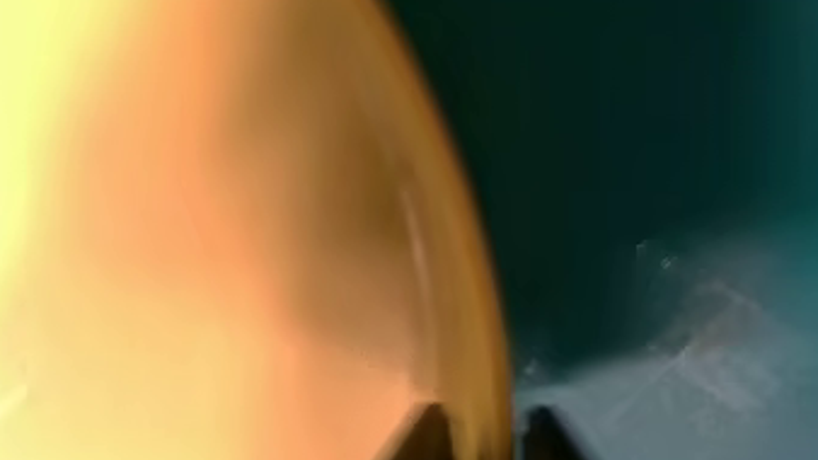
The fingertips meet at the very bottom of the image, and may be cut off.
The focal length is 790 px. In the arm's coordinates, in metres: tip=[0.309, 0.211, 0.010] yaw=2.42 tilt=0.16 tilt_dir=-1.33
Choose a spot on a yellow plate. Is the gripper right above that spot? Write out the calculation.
Yellow plate: pixel (35, 141)
Going straight down, the gripper lands at: (492, 402)
Gap right in the picture: about -0.056 m
Gap up in the picture: about 0.035 m
Picture right, in the arm's axes = (cos(yaw), sin(yaw)) = (cos(2.42), sin(2.42)) = (-0.751, 0.661)
Picture up, in the arm's axes = (-sin(yaw), cos(yaw)) = (-0.661, -0.751)
Move = gap right * picture right + gap up * picture up = -0.056 * (-0.751, 0.661) + 0.035 * (-0.661, -0.751) = (0.019, -0.063) m
New position = tip + move = (0.309, 0.211) + (0.019, -0.063) = (0.328, 0.148) m
Distance to move = sqrt(0.019^2 + (-0.063)^2) = 0.066 m
Lined up (within 0.02 m)? 0.066 >= 0.02, so no
